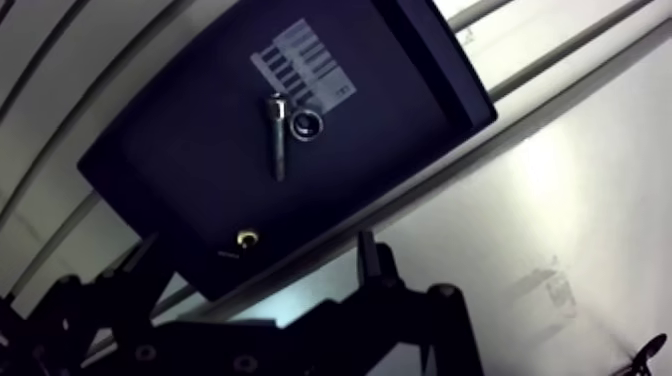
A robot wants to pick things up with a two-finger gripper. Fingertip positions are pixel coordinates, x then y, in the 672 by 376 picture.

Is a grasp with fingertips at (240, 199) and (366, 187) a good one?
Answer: No

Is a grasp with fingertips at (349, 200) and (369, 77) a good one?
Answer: No

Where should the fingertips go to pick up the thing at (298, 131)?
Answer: [[255, 126], [335, 126]]

